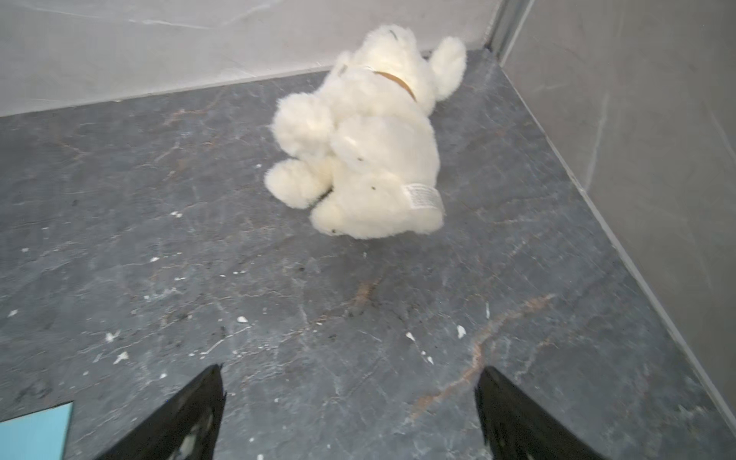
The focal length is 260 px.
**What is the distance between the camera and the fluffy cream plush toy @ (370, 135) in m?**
0.188

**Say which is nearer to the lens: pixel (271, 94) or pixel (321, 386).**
pixel (321, 386)

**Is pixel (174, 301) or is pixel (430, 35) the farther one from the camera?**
pixel (430, 35)

